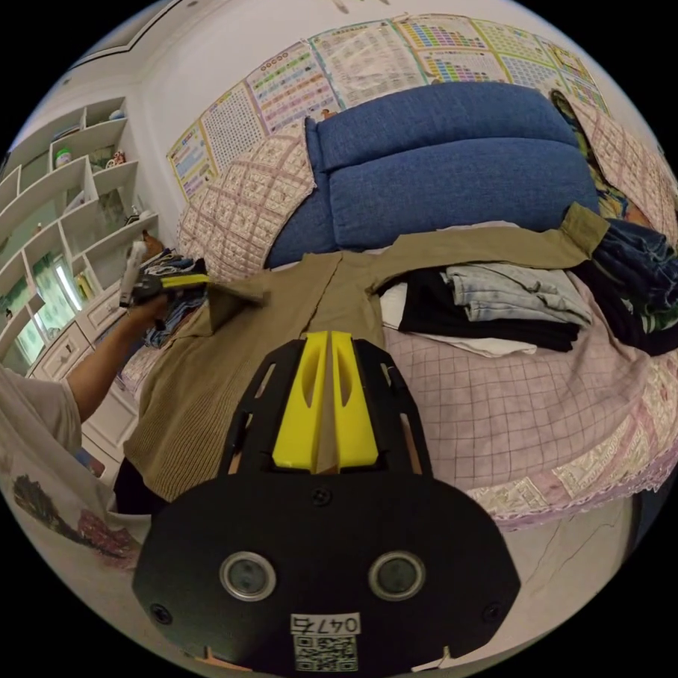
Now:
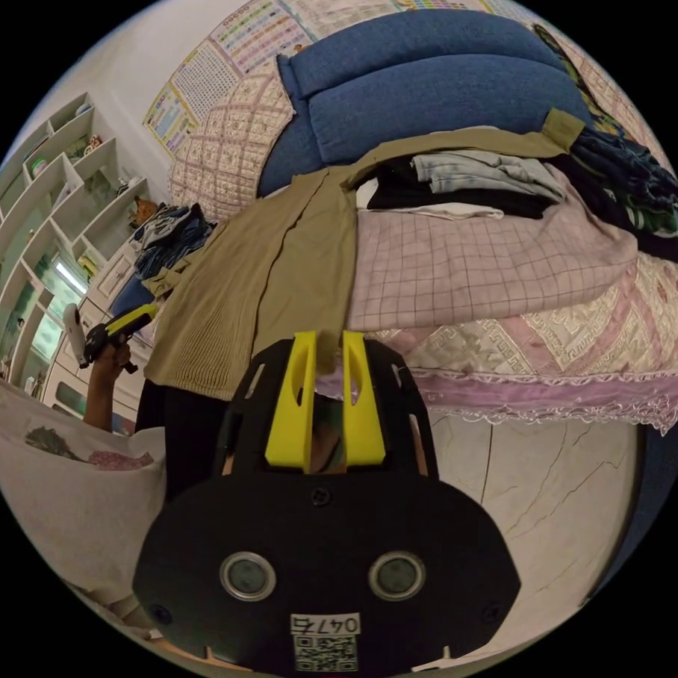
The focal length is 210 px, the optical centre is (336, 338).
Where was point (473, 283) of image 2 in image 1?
[513, 448]
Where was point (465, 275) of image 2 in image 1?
[506, 438]
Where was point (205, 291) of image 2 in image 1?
[200, 376]
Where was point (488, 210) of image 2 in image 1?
[525, 347]
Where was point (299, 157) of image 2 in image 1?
[313, 234]
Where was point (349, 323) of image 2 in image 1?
hidden
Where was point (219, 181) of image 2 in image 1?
[228, 242]
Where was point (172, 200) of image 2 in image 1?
[179, 247]
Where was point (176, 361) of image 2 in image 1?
[165, 466]
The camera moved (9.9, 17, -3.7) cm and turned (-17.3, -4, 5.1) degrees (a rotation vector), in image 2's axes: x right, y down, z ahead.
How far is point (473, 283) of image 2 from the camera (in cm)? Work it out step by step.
Match in image 1: (513, 448)
Lens distortion: too large to triangulate
Depth ≈ 30.9 cm
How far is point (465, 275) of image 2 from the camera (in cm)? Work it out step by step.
Match in image 1: (506, 438)
Lens distortion: too large to triangulate
Depth ≈ 32.2 cm
